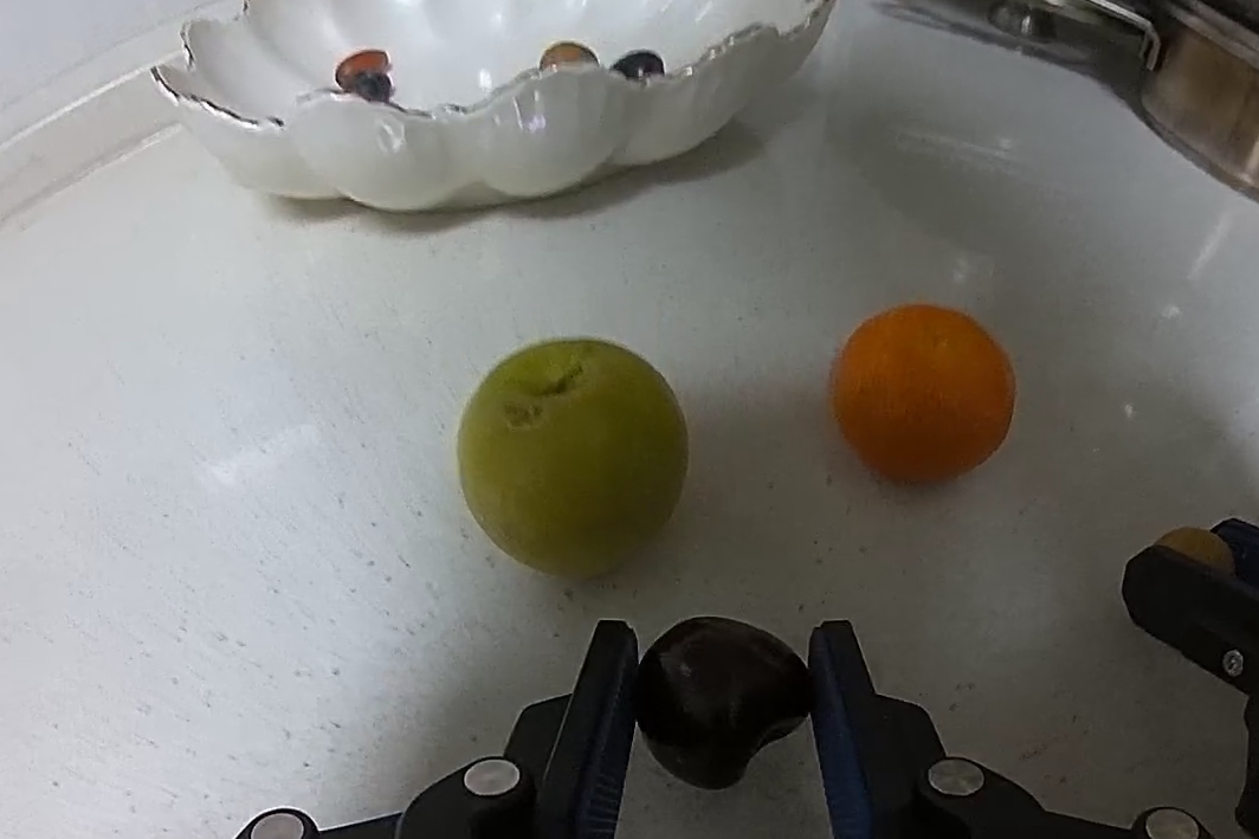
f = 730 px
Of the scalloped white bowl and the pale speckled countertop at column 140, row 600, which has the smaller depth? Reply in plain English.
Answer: It's the pale speckled countertop.
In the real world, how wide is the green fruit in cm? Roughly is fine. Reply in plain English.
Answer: Close to 5 cm.
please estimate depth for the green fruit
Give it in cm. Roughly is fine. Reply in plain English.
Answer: About 13 cm.
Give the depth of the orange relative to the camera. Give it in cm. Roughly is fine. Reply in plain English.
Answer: Around 16 cm.
